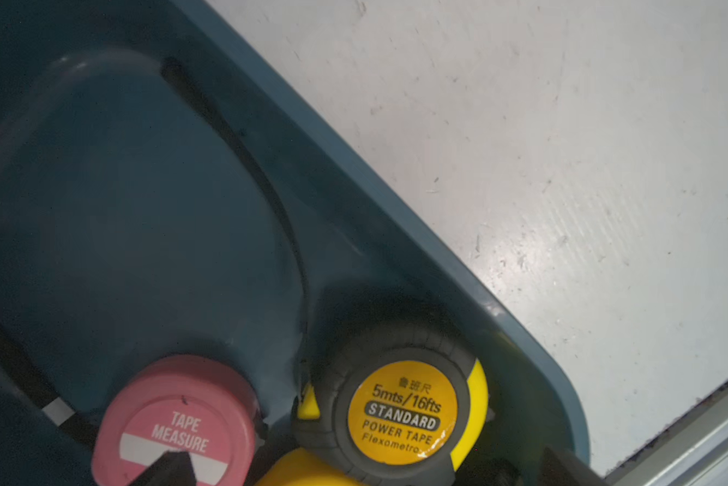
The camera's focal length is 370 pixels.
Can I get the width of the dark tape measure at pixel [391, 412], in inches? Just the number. 2.4
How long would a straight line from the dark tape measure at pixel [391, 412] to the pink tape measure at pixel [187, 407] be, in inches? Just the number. 3.0
